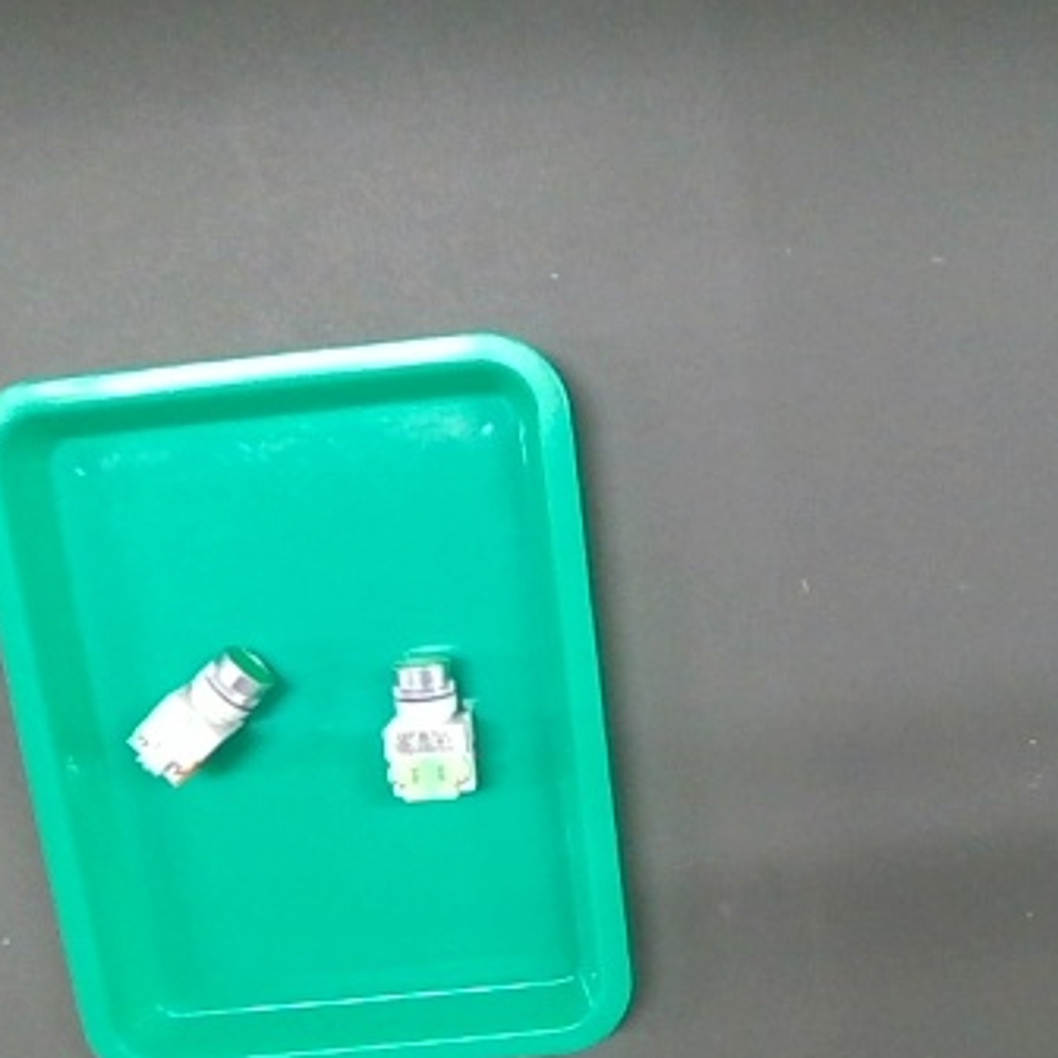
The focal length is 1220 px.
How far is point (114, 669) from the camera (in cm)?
57.0
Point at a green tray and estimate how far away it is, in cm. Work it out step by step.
Pixel: (332, 511)
Edge pixels: (24, 746), (600, 684)
Size in pixels = sqrt((600 - 24)^2 + (746 - 684)^2) = 579 px
Physical size: about 26.3 cm
Distance = focal length * physical size / size in pixels = 1220 * 26.3 / 579 = 55.4 cm
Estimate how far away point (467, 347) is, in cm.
51.9
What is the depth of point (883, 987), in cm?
60.3
